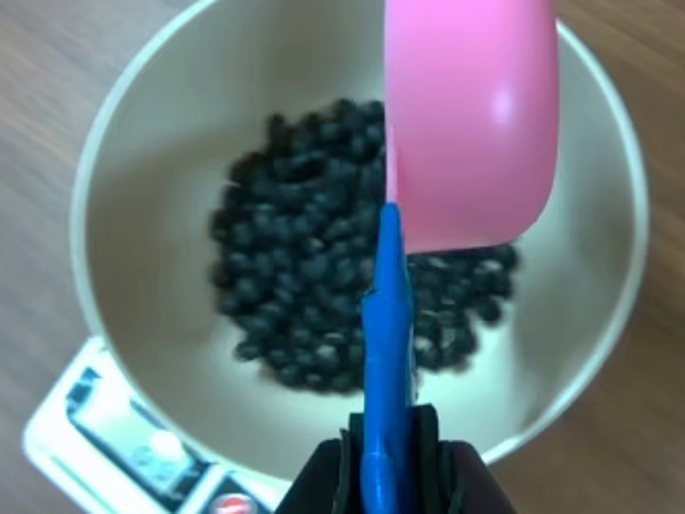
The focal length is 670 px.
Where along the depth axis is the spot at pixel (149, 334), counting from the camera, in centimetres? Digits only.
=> 22
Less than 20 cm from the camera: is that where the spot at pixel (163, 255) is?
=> No.
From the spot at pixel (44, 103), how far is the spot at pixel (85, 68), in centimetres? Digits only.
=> 3
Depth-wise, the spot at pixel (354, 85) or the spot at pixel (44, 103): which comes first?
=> spot at pixel (354, 85)
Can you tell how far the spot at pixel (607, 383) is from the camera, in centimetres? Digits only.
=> 27
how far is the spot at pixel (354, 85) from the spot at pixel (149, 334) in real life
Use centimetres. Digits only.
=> 12
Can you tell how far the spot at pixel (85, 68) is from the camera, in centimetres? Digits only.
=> 34
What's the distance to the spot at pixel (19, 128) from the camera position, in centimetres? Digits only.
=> 34
